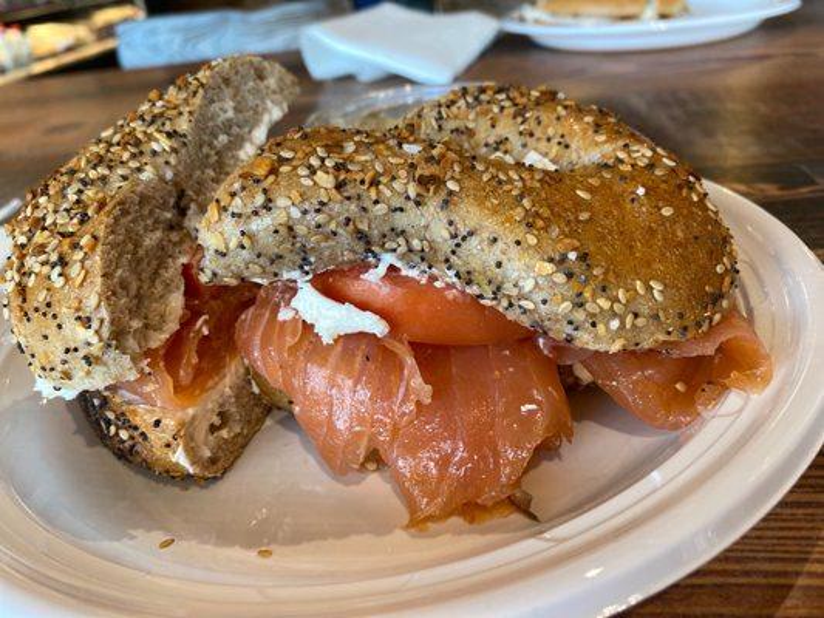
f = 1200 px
<question>Let me know the depth of the bagel bottom half near column 181, row 428. Use millimetres. Roughly is fine. Format: JSON</question>
<answer>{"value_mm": 265}</answer>
<question>In this image, is the bagel sandwich near column 476, row 289 over 100 mm away from the camera? Format: JSON</question>
<answer>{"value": true}</answer>
<question>Along the viewing direction, how far away is the lox slice near column 413, row 407? Use millimetres. Roughly is fine. Format: JSON</question>
<answer>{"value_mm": 255}</answer>
<question>How far from the camera would you say the bagel top half near column 490, row 217 is? Use millimetres. Roughly is fine. Format: JSON</question>
<answer>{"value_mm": 238}</answer>
<question>How far is the lox slice near column 413, row 407 away from the bagel top half near column 490, row 217? Use millimetres. Roughly is fine. Format: JSON</question>
<answer>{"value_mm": 45}</answer>
<question>how far away is the red tomato from the camera in this shot
Use millimetres. Roughly is fine. Format: JSON</question>
<answer>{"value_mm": 252}</answer>
